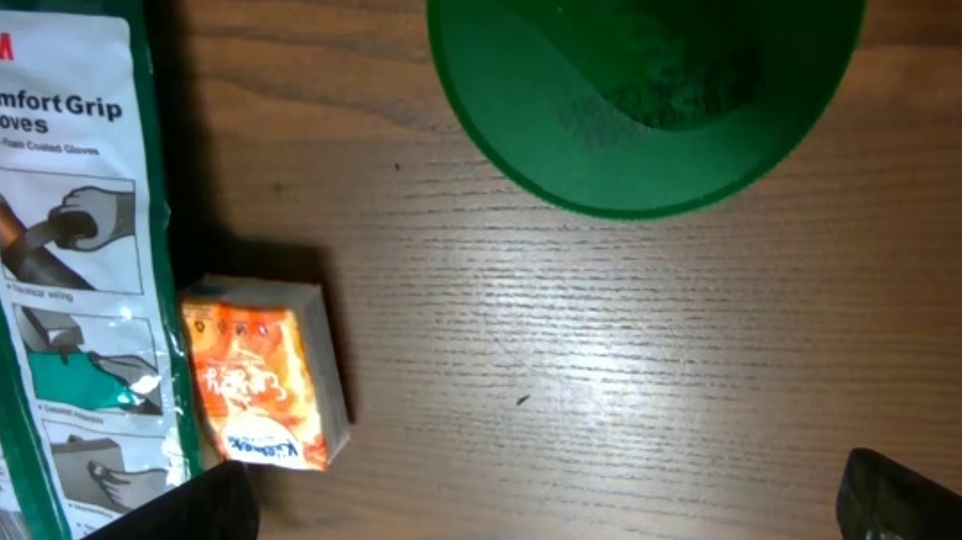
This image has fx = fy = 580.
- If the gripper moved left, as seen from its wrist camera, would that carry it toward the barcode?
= yes
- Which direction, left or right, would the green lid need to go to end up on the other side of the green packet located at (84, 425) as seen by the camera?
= left
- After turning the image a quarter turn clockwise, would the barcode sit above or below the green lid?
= above
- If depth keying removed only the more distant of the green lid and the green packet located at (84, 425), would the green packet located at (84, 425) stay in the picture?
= no
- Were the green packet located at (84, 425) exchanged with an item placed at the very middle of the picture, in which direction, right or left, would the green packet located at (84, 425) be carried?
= right
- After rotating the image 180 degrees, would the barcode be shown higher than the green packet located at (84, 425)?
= yes
